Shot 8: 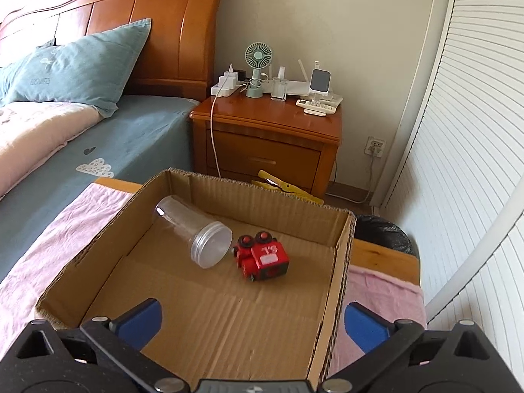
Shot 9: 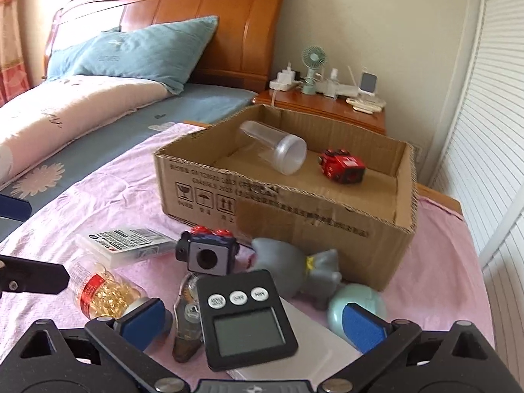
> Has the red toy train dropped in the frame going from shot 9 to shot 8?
yes
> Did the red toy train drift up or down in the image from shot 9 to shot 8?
down
